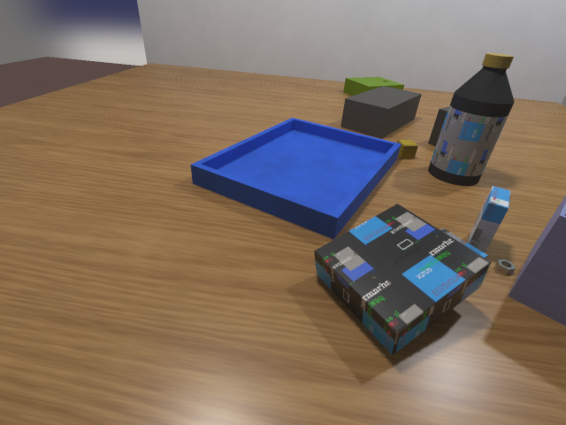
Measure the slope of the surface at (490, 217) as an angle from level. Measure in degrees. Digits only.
90

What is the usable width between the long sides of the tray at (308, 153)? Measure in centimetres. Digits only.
18

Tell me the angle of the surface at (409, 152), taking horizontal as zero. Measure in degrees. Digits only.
90

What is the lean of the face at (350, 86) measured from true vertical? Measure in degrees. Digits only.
1

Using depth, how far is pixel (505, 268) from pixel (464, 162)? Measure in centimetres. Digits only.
18

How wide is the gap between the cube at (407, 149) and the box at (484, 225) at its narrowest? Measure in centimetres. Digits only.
19

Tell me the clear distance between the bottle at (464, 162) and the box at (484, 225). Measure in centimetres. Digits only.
12

